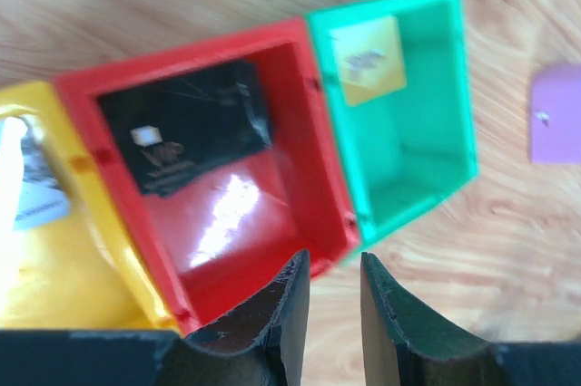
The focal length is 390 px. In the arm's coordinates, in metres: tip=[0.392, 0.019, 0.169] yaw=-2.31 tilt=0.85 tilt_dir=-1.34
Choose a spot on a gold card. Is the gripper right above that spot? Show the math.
Gold card: pixel (367, 41)
Where the gripper would land: (215, 195)
Offset right in the picture ≈ 0.105 m
Offset up in the picture ≈ 0.109 m
Picture right, in the arm's axes = (cos(yaw), sin(yaw)) = (cos(-2.31), sin(-2.31)) = (-0.674, -0.739)
Picture up, in the arm's axes = (-sin(yaw), cos(yaw)) = (0.739, -0.674)
Move = offset right × picture right + offset up × picture up = 0.105 × (-0.674, -0.739) + 0.109 × (0.739, -0.674) = (0.010, -0.151) m
Target = tip + move = (0.392, 0.019) + (0.010, -0.151) = (0.402, -0.132) m
Length of the move = √(0.010² + (-0.151)²) = 0.151 m
Lined up (within 0.02 m)? 0.151 ≥ 0.02, so no
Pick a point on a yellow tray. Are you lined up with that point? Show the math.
Yellow tray: pixel (57, 276)
Where the gripper would land: (215, 195)
Offset right in the picture ≈ -0.097 m
Offset up in the picture ≈ -0.042 m
Picture right, in the arm's axes = (cos(yaw), sin(yaw)) = (cos(-2.31), sin(-2.31)) = (-0.674, -0.739)
Picture up, in the arm's axes = (-sin(yaw), cos(yaw)) = (0.739, -0.674)
Move = offset right × picture right + offset up × picture up = -0.097 × (-0.674, -0.739) + (-0.042) × (0.739, -0.674) = (0.034, 0.100) m
Target = tip + move = (0.392, 0.019) + (0.034, 0.100) = (0.426, 0.119) m
Length of the move = √(0.034² + 0.100²) = 0.106 m
Lined up (within 0.02 m)? 0.106 ≥ 0.02, so no
